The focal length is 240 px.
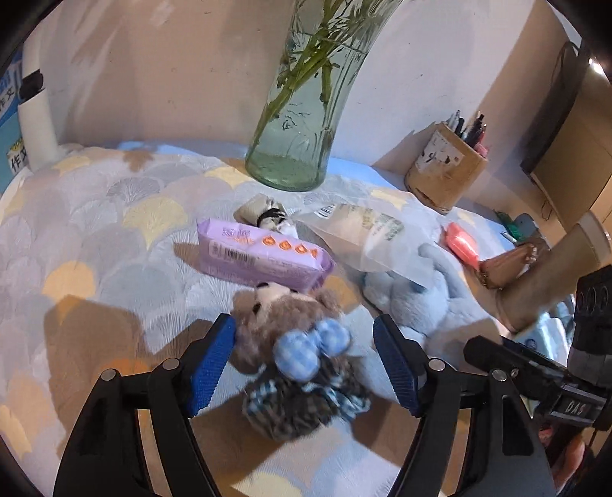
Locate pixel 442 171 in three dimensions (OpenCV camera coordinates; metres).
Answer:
(0.195, -0.117, 0.274)

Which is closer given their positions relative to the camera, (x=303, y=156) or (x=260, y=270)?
(x=260, y=270)

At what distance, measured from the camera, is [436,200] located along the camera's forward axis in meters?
0.304

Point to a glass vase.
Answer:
[301, 126]

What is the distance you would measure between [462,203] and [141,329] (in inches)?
21.21

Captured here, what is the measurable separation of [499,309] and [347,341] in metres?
0.271

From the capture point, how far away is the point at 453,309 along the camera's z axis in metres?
0.142

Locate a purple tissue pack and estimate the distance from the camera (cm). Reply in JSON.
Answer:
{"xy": [264, 256], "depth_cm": 12.9}

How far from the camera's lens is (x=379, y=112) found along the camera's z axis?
10.41 inches

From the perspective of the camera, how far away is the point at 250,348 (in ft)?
0.371

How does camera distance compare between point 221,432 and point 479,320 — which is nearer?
point 221,432

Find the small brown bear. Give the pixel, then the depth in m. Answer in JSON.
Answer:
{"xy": [290, 336], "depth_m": 0.104}

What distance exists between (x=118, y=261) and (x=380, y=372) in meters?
0.202

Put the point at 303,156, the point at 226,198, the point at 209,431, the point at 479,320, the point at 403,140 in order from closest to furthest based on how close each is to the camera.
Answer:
the point at 209,431 → the point at 479,320 → the point at 226,198 → the point at 303,156 → the point at 403,140

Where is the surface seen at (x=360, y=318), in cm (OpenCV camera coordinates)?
(4.2, 4.7, 16.6)

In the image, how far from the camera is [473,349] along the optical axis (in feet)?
0.353

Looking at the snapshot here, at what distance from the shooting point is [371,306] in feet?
0.574

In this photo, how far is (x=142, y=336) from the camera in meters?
0.111

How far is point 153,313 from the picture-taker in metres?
0.122

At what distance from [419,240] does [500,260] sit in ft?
0.414
